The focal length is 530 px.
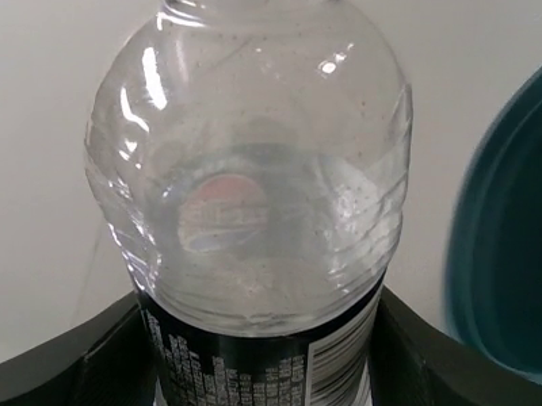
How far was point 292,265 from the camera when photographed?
9.3 cm

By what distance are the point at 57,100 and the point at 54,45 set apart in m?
0.069

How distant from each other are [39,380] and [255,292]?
0.036 metres

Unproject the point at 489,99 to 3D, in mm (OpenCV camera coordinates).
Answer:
(276, -130, 664)

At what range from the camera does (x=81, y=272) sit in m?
0.811

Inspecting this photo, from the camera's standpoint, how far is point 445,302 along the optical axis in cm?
37.3

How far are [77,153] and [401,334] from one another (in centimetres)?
67.7

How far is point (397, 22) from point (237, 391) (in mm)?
596

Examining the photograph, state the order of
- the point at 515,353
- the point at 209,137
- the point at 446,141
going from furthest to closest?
the point at 446,141 > the point at 515,353 > the point at 209,137

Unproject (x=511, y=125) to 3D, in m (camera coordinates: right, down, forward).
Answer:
(0.178, -0.058, 0.389)

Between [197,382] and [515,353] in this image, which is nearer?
[197,382]

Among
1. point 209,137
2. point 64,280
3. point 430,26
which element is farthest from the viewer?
point 64,280

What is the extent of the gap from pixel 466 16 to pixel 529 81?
279 millimetres

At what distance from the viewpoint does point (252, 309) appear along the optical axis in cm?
9.2

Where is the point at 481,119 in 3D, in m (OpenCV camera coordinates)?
(0.271, -0.107, 0.677)

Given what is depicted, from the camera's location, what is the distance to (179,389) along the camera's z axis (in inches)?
4.21

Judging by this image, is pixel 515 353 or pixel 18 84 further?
pixel 18 84

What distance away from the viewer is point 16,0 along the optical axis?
61.4 centimetres

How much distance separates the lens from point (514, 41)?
62.8 cm

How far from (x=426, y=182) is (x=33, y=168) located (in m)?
0.532

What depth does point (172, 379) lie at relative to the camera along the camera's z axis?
0.352 ft

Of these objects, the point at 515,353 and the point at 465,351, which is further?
the point at 515,353

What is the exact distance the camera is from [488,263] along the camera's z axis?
0.389 metres
